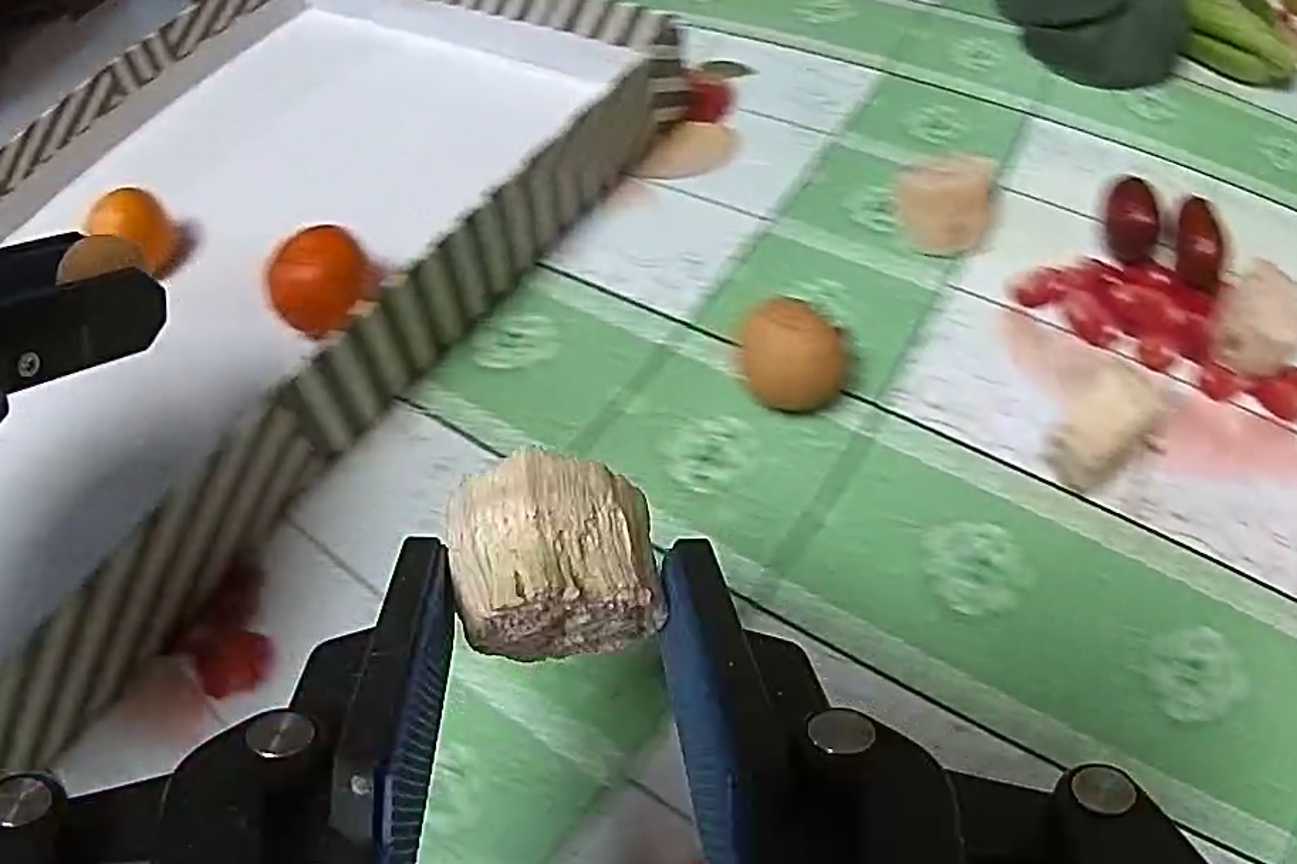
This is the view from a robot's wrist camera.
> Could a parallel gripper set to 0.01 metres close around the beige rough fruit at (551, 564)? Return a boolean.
false
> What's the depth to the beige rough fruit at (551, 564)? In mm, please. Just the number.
105
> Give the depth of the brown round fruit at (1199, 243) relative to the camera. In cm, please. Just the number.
18.8
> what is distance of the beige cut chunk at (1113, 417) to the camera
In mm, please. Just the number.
156
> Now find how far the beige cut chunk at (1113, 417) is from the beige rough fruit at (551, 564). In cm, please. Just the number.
13.0
